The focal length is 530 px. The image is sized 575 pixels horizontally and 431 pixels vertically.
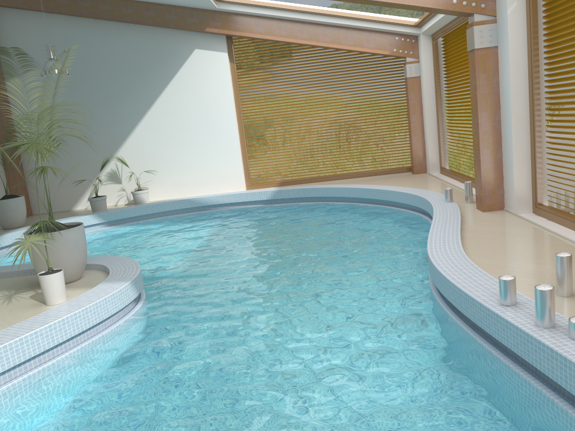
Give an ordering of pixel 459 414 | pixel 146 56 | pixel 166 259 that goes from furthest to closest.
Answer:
pixel 146 56 → pixel 166 259 → pixel 459 414

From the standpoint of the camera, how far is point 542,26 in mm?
6498

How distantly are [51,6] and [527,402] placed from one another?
12516 mm

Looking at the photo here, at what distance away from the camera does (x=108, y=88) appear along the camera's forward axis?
41.0 feet

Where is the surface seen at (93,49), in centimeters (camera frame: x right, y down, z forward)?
(-456, -390, 1235)

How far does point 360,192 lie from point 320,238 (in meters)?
2.84

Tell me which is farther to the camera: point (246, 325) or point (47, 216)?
point (47, 216)

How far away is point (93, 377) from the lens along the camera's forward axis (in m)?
4.16

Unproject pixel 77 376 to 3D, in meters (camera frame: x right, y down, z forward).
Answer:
(-1.70, 1.30, 4.22)

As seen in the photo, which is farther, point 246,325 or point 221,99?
point 221,99

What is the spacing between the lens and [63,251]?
595cm

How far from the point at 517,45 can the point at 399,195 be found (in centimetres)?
357

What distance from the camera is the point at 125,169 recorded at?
1283 centimetres

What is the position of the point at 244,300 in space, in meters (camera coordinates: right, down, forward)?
(-0.46, 0.90, 5.60)

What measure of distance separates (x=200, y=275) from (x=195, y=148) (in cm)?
648

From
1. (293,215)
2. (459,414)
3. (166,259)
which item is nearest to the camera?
(459,414)

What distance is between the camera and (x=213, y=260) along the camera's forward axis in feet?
24.5

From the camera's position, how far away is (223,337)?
4662mm

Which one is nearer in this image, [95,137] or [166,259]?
[166,259]

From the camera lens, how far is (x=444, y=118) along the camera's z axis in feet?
38.2

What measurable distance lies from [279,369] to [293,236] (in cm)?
456

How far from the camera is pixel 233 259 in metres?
7.36

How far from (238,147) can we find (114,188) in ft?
10.7
